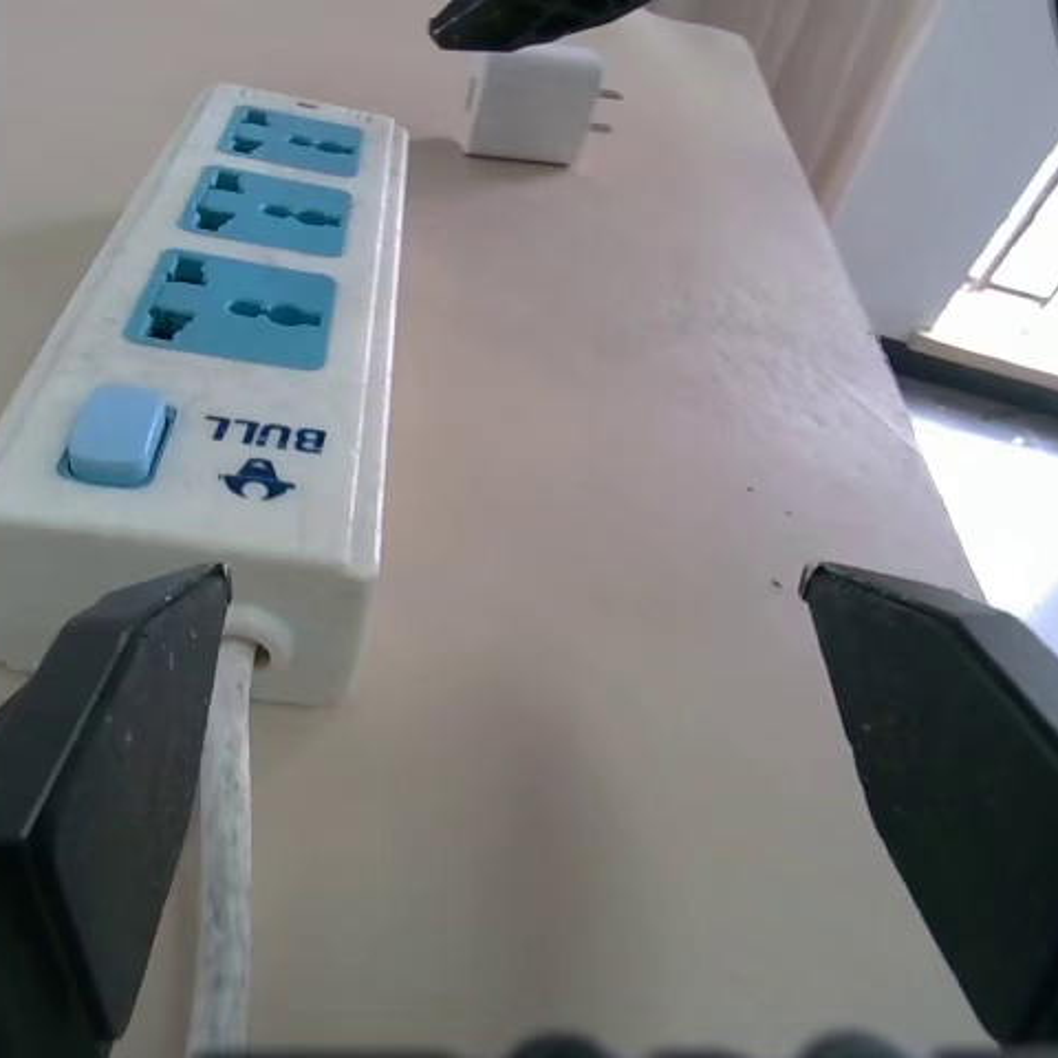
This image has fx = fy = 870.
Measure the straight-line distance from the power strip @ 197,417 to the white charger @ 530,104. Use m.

Approx. 0.219 m

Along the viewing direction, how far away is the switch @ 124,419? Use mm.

Approx. 126 mm

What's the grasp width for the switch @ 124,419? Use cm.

Approx. 1.2 cm

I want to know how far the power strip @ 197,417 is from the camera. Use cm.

Approx. 13.4 cm

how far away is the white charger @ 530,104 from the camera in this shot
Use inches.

Approx. 11.7 in

